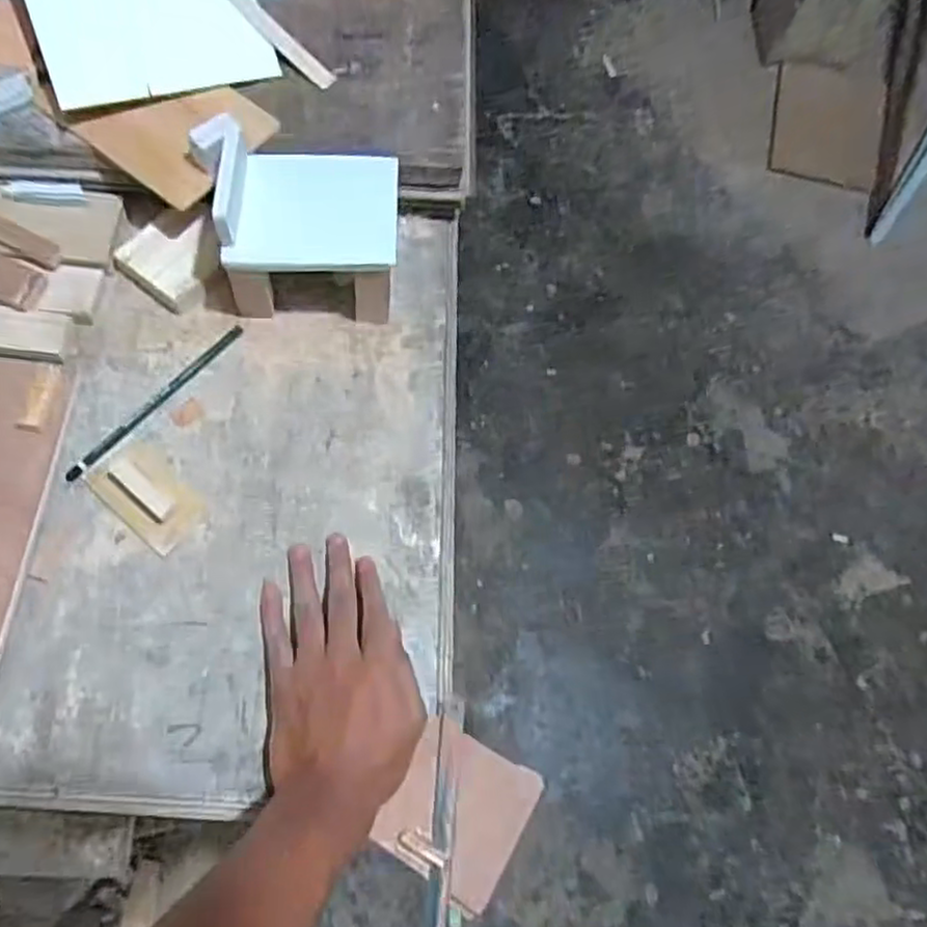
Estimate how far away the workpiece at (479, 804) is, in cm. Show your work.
Endpoints: (525, 765), (452, 906)
Physical span ≈ 9.3 cm
Span in the image = √((525 - 452)² + (906 - 765)²) = 159 px
Focal length ≈ 730 px
Distance from the camera = focal length · physical span / span in the image = 730 · 9.3 / 159 = 42.7 cm
